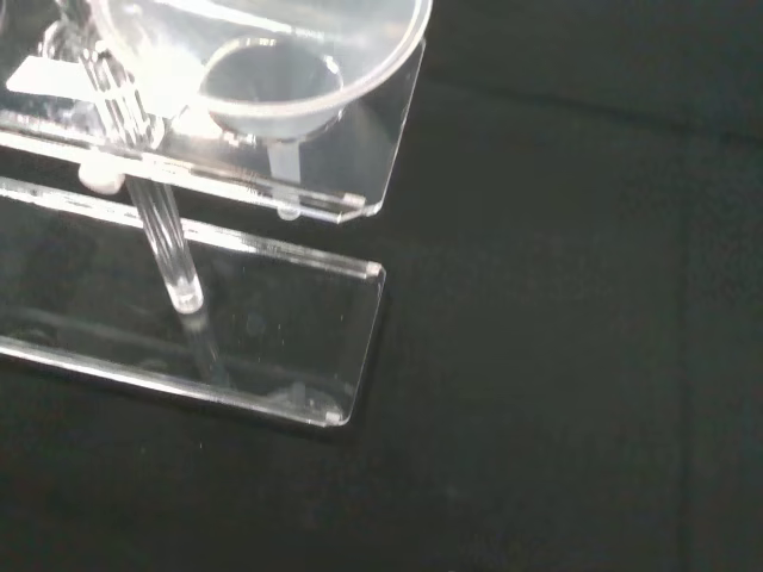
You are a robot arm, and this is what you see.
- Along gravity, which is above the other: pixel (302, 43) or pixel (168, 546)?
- pixel (302, 43)
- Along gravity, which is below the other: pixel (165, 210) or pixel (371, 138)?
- pixel (165, 210)
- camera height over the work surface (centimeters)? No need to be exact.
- 36 cm
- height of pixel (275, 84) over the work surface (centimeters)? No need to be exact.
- 20 cm
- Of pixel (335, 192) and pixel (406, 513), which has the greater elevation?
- pixel (335, 192)
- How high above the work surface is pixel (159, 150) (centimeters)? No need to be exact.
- 18 cm
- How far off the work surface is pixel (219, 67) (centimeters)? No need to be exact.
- 20 cm
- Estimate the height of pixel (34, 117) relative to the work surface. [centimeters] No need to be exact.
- 18 cm
